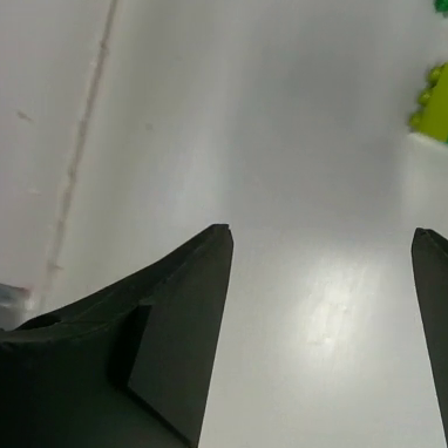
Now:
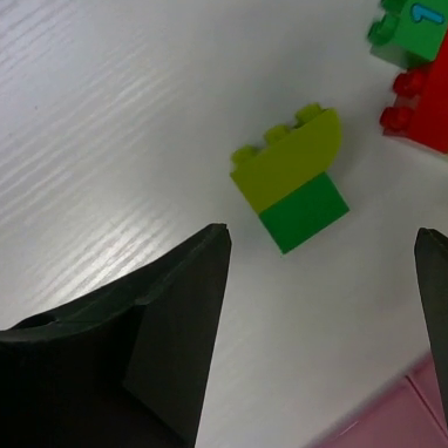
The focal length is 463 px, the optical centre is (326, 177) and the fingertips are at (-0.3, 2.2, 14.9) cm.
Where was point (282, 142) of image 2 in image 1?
[431, 99]
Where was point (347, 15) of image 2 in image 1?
[418, 8]
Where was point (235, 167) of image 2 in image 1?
[411, 127]
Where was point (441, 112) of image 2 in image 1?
out of view
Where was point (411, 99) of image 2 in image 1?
out of view
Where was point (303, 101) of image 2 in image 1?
[425, 70]
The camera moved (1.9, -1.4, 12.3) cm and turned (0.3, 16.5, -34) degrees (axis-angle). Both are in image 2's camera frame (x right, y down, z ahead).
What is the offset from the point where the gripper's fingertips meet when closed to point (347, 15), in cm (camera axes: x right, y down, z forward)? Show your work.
In image 1: (418, 8)
Lens distortion: small
Without the rotation = (418, 8) rotated by (-0.3, -16.5, 34) degrees = (365, 57)
Parallax in y = 57 - 15 = 42 px
Pixels from centre = 57 - 177 = -120 px
Depth = (focal length * move down - pixels from centre * move ahead) / parallax = (463 * (-1.4) - (-120) * 12.3) / 42 = (-648.2 - (-1476)) / 42 = 827.8 / 42 = 19.7 cm
Right of the camera = (x - centre x) * depth / focal length = (347 - 326) * 19.7 / 463 = 0.9 cm
Down from the camera = (y - centre y) * depth / focal length = (15 - 177) * 19.7 / 463 = -6.9 cm
From the fingertips = (right, down, depth) - fingertips = (0.9, -6.9, 19.7) - (-0.3, 2.2, 14.9) = (1.2, -9.1, 4.8) cm
Between the fingers? no
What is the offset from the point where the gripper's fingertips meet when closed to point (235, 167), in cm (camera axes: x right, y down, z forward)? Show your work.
In image 1: (411, 127)
Lens distortion: small
Without the rotation = (411, 127) rotated by (-0.3, -16.5, 34) degrees = (297, 147)
Parallax in x = 297 - 235 = 62 px
Pixels from centre = 297 - 326 = -29 px
Depth = (focal length * move right - pixels from centre * move ahead) / parallax = (463 * 1.9 - (-29) * 12.3) / 62 = (879.7 - (-356.7)) / 62 = 1236.4 / 62 = 19.9 cm
Right of the camera = (x - centre x) * depth / focal length = (235 - 326) * 19.9 / 463 = -3.9 cm
Down from the camera = (y - centre y) * depth / focal length = (167 - 177) * 19.9 / 463 = -0.4 cm
From the fingertips = (right, down, depth) - fingertips = (-3.9, -0.4, 19.9) - (-0.3, 2.2, 14.9) = (-3.6, -2.6, 5.0) cm
Between the fingers? no
